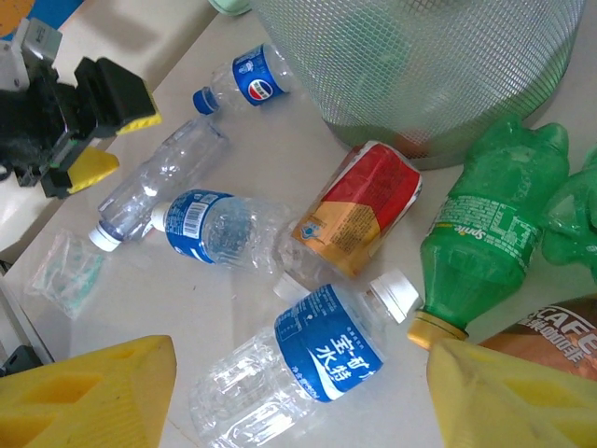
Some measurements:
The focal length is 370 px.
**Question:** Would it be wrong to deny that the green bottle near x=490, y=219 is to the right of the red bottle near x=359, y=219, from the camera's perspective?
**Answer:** yes

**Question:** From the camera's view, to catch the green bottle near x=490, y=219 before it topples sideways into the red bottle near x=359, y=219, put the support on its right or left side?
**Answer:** left

